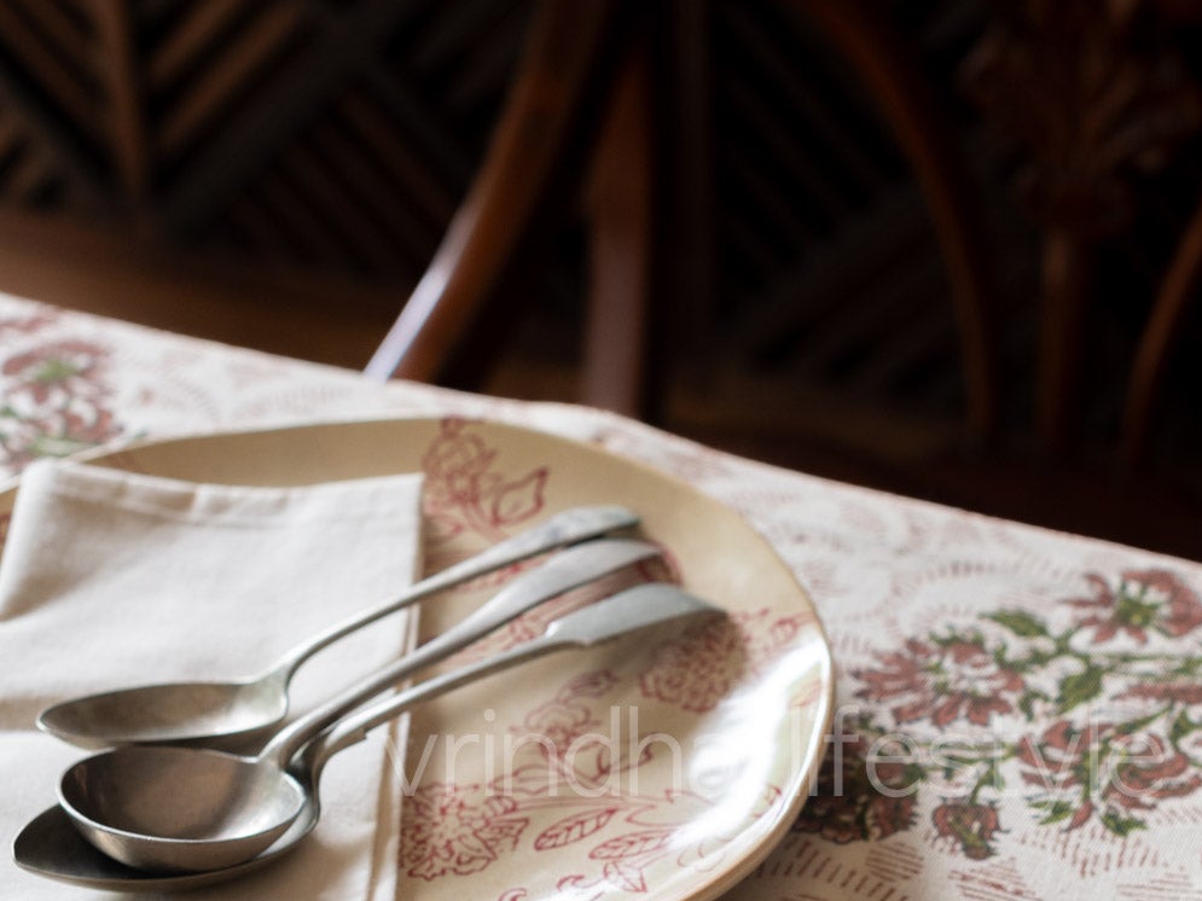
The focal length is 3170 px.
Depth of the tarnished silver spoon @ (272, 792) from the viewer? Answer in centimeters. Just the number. 74.6
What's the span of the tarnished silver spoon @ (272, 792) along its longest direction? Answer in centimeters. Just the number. 16.9
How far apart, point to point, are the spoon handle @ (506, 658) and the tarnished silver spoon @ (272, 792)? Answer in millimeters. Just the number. 80
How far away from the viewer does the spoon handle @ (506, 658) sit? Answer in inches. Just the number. 31.4
